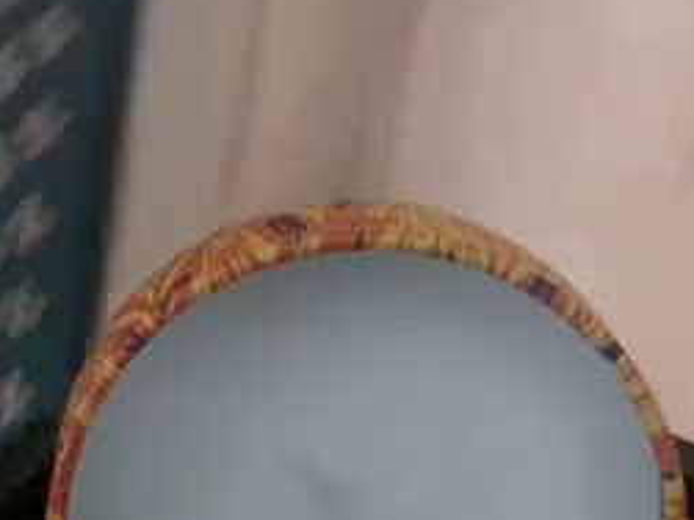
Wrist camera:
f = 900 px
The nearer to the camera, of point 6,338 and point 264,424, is point 264,424.
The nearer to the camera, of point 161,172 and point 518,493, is point 518,493.
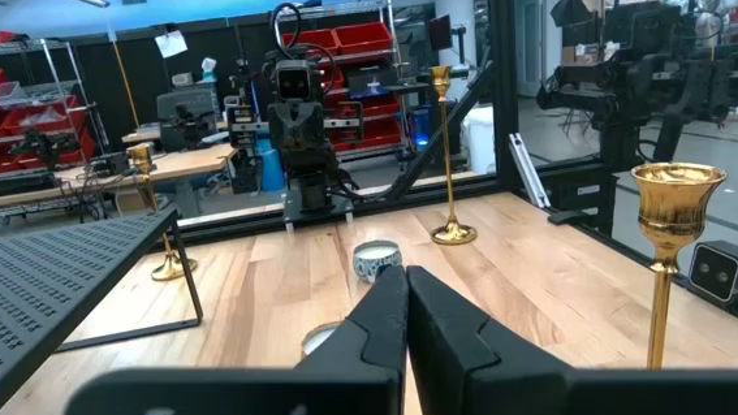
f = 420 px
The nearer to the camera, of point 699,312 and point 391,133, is point 699,312.
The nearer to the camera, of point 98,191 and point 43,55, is point 98,191.
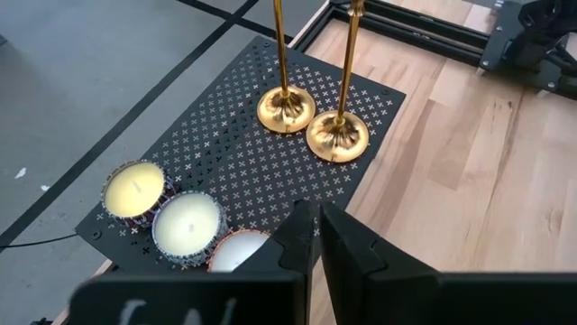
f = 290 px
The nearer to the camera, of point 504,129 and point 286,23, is point 504,129.
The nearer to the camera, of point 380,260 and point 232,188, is point 380,260.
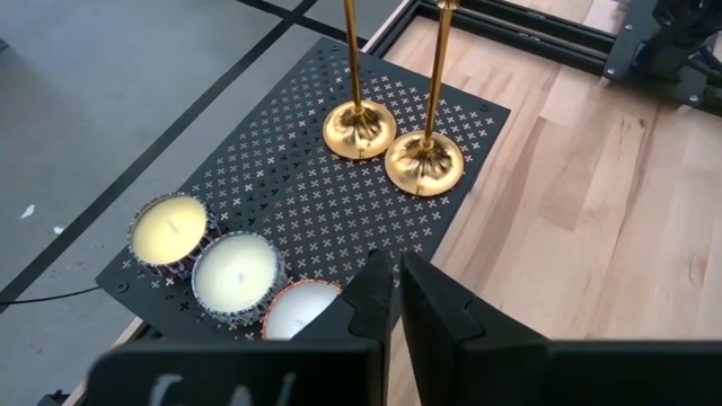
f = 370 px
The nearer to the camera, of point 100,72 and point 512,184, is point 512,184.
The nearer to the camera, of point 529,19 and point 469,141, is point 469,141.
